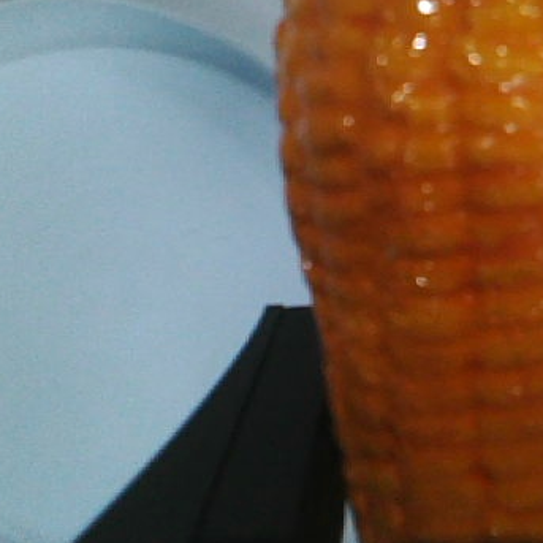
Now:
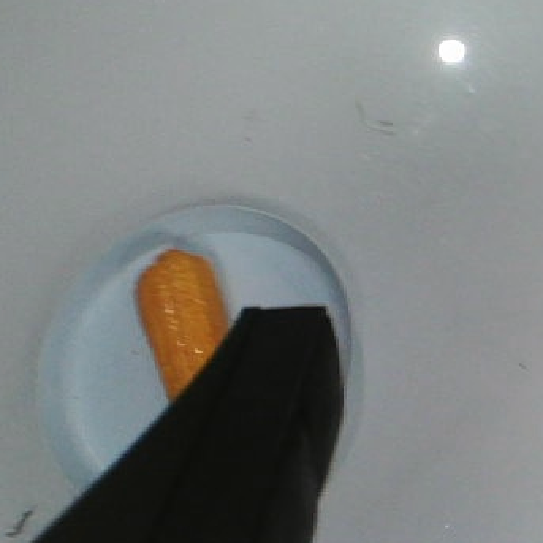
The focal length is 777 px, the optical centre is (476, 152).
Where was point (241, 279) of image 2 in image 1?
[157, 135]
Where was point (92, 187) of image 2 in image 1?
out of view
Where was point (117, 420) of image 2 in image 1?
out of view
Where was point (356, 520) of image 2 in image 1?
out of view
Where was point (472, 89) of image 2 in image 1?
out of view
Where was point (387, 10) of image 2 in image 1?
out of view
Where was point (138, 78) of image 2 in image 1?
out of view
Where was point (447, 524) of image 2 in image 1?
out of view
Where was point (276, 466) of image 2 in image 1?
on the gripper
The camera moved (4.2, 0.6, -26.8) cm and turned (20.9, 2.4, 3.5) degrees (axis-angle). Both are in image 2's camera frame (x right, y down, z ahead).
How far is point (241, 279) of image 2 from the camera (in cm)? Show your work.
Same point in image 1: (157, 135)
Lens distortion: small
Corrected for the turn = (157, 135) rotated by (-20.9, -2.4, -3.5) degrees = (104, 455)
Disparity in y = 455 - 279 = 176 px
Pixels from centre = 455 - 152 = 303 px
Depth = (focal length * move down - pixels from centre * move ahead) / disparity = (777 * 0.6 - 303 * (-26.8)) / 176 = (466.2 - (-8120.4)) / 176 = 8586.6 / 176 = 48.8 cm
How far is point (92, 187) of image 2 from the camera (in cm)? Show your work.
Same point in image 1: out of view, so can't triangulate
Depth: about 50.7 cm
